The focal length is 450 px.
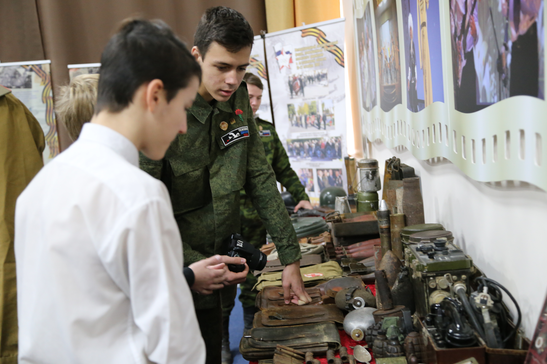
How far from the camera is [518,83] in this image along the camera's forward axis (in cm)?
114

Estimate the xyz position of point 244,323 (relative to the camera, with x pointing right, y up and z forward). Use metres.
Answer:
(-0.23, -1.13, 3.59)

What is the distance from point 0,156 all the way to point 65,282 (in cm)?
169

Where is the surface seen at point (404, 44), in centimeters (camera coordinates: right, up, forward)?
(69, 73, 237)

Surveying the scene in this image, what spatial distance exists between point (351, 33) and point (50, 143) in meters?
3.63

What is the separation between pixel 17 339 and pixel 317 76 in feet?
11.8

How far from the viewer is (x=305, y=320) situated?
67.4 inches

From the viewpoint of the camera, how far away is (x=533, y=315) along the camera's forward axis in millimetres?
1229

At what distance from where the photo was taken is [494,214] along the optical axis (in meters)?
1.46

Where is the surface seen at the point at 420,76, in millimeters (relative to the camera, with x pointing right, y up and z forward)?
(685, 491, 2088)

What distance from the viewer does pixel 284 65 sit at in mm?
4930

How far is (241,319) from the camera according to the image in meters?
4.19

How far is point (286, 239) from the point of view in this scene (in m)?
1.96

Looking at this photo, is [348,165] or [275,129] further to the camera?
[275,129]

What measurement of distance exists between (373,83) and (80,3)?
4.00 meters

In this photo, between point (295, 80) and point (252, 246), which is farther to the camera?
point (295, 80)

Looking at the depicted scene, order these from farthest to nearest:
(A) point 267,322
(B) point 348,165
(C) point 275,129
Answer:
(C) point 275,129, (B) point 348,165, (A) point 267,322

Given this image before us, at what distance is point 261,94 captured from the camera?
12.1 ft

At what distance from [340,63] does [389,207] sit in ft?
8.75

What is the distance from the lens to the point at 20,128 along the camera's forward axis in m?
2.30

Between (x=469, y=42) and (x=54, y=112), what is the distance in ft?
15.2

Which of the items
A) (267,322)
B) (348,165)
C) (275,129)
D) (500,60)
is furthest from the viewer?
(275,129)
